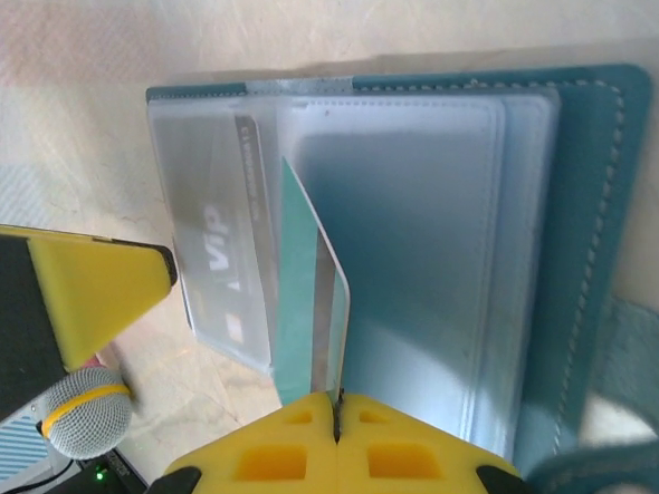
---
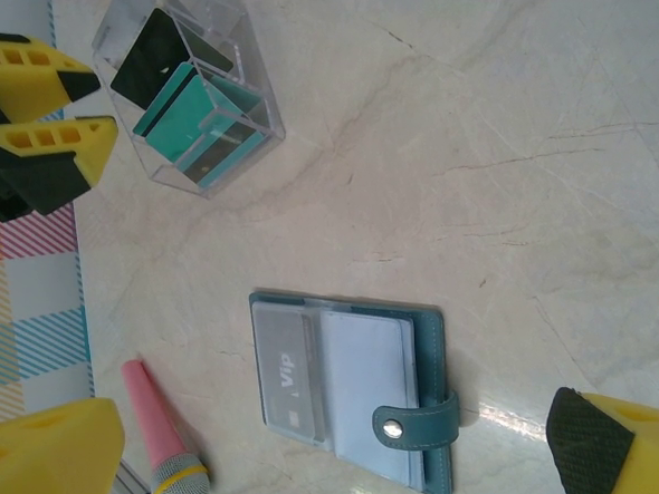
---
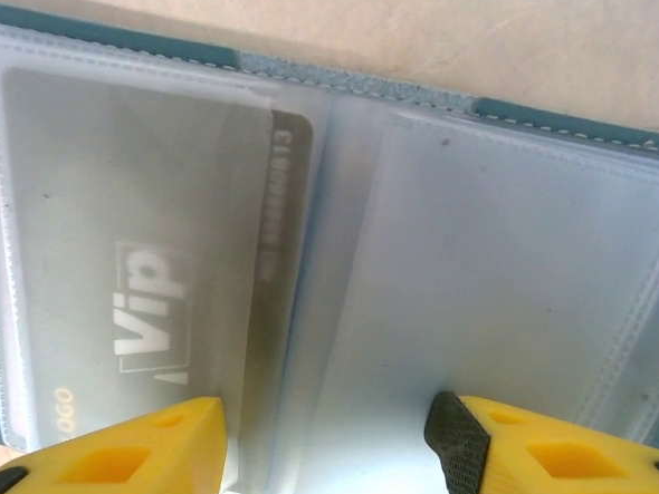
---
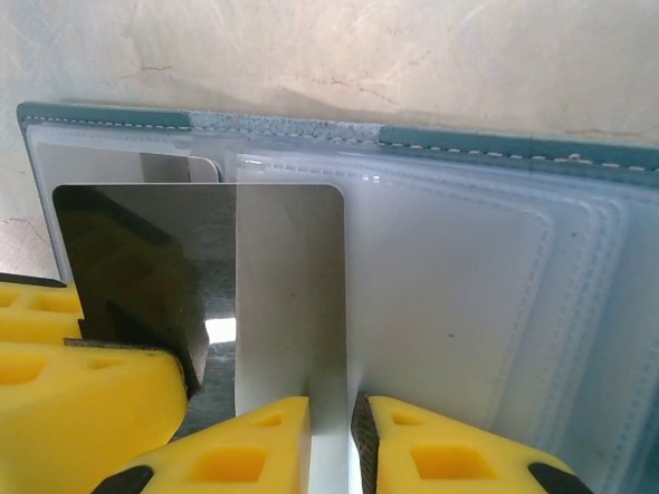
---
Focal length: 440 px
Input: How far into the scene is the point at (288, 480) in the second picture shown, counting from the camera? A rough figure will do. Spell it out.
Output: Three hundred thirty-two millimetres.
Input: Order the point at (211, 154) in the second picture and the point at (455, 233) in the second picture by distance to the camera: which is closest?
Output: The point at (455, 233) in the second picture.
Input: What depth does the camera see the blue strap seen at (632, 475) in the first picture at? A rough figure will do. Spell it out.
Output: Eighty-two millimetres.
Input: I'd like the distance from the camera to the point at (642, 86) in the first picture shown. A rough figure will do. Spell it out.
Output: Seventy millimetres.
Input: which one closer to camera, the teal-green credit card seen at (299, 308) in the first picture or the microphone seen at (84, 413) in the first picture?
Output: The teal-green credit card.
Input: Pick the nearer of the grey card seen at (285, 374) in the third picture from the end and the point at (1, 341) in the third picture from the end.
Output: The grey card seen at (285, 374) in the third picture from the end.
